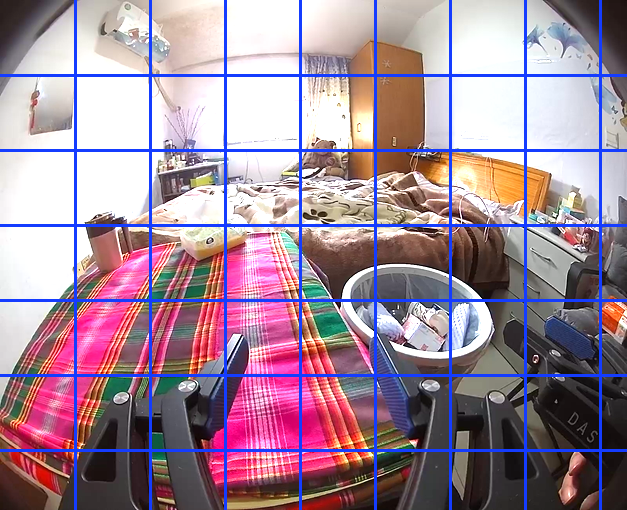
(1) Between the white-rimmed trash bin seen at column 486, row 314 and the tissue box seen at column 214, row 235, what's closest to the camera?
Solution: The white-rimmed trash bin, it seems.
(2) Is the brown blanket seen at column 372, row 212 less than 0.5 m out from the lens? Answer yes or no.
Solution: no
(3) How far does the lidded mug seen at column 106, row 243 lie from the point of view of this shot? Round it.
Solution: About 0.41 m from the camera.
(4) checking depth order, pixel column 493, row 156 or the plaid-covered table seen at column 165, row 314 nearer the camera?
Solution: That's the plaid-covered table seen at column 165, row 314.
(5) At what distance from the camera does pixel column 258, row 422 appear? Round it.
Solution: The camera is 0.18 m from pixel column 258, row 422.
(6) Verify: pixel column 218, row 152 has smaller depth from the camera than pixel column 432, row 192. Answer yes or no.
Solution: no
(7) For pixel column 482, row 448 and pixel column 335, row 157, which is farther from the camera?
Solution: It's pixel column 335, row 157.
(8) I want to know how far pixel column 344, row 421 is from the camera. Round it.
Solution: The camera is 0.18 m from pixel column 344, row 421.
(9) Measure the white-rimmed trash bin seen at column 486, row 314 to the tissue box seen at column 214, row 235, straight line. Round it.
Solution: They're about 0.52 m apart.
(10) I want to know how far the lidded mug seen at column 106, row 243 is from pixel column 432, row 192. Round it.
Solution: Roughly 1.46 m in a straight line.
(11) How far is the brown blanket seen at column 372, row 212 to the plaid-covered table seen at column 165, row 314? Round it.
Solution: Just about 0.88 m.
